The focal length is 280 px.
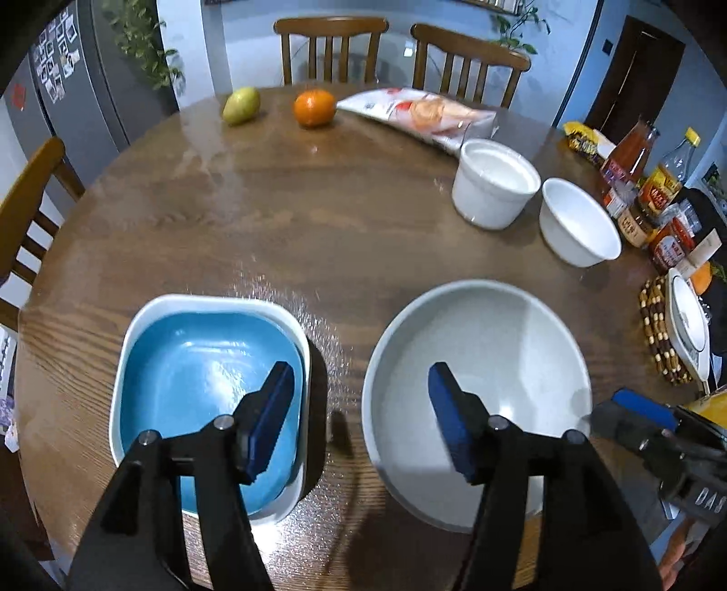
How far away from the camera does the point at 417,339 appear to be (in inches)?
6.06

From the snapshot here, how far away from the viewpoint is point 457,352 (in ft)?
0.55

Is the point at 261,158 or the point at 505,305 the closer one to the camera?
the point at 505,305

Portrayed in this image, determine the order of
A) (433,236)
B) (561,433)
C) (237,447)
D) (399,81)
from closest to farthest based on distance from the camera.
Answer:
1. (237,447)
2. (561,433)
3. (433,236)
4. (399,81)

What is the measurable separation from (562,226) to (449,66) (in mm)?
905

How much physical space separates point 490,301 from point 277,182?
242 mm

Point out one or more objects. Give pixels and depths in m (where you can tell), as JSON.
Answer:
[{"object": "big grey bowl", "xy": [477, 387]}, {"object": "blue dish", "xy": [200, 378], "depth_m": 0.159}, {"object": "white plate", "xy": [689, 328]}, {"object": "beaded trivet", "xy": [657, 332]}, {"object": "white round bowl", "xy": [580, 223], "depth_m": 0.261}, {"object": "pear", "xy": [241, 106], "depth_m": 0.315}]

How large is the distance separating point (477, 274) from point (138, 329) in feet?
0.93

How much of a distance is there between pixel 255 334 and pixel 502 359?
16.0 centimetres

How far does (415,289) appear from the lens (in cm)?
21.7

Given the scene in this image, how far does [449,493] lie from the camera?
11.6 centimetres

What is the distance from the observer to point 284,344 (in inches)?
6.28

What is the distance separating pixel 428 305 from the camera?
0.486 feet

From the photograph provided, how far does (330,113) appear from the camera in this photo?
1.049 feet

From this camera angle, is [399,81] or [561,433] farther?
[399,81]

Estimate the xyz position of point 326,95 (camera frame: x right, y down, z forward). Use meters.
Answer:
(-0.053, -0.278, 0.307)

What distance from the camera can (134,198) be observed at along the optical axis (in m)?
0.26

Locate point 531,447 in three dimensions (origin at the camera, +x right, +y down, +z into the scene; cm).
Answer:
(5.2, 4.6, 6.6)
